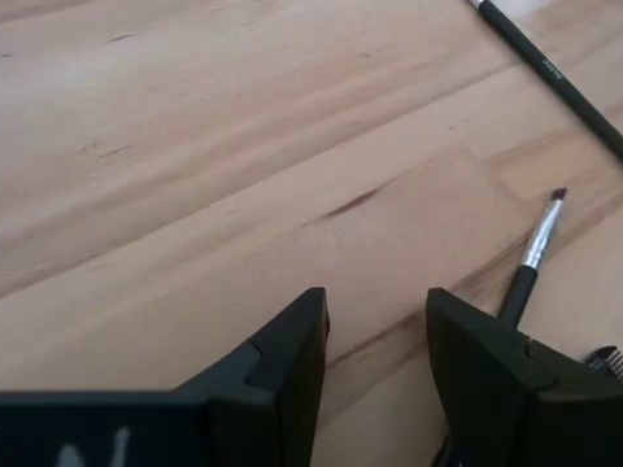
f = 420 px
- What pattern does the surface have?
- It has streaky wood grain with some darker lines and marks.
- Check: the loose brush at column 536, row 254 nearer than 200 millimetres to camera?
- Yes.
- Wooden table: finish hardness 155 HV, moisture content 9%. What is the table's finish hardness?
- 155 HV
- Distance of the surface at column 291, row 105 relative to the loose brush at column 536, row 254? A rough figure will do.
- 88 millimetres.
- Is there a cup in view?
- No, there isn't.
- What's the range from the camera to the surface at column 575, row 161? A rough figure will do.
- 134 millimetres.
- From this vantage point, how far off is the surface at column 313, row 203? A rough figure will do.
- 120 millimetres.
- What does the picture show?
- A dark gripper is held over a pale wooden surface with a few slim dark-handled brushes lying on the right side.
